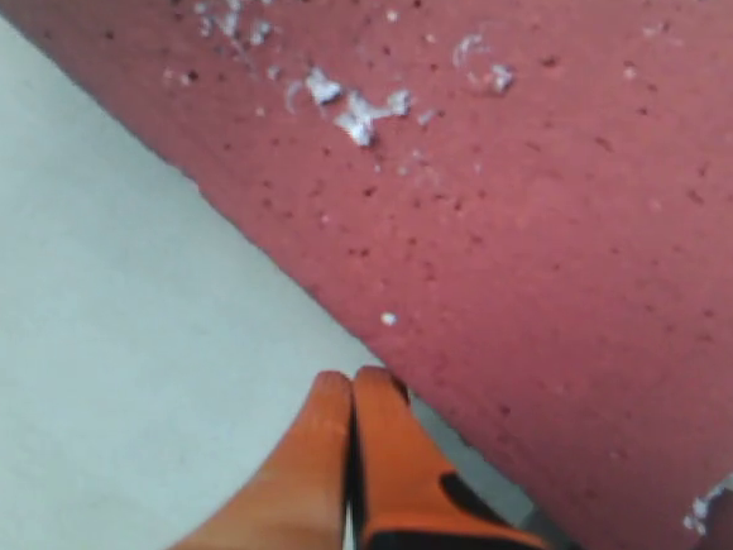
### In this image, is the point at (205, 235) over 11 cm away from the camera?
Yes

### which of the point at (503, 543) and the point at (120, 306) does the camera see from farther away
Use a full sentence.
For the point at (503, 543) versus the point at (120, 306), the deeper object is the point at (120, 306).

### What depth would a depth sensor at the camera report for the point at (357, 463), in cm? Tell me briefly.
The point at (357, 463) sits 9.5 cm from the camera.

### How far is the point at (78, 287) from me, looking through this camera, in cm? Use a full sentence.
Relative to the camera, the point at (78, 287) sits at a depth of 15.4 cm.

